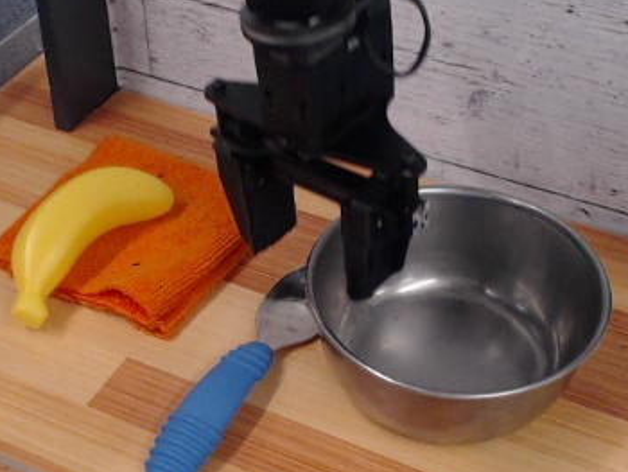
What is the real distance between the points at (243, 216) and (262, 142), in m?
0.033
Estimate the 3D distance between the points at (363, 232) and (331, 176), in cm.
2.7
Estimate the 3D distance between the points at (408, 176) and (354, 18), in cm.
5.7
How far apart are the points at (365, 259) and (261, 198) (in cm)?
6.3
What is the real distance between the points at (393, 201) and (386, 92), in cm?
4.7
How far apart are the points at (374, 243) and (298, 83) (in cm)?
6.3
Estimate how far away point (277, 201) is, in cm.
45.2
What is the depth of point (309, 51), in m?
0.366
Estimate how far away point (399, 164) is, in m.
0.376
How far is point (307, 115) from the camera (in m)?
0.382
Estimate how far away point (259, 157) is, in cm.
42.7
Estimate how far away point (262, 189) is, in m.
0.441
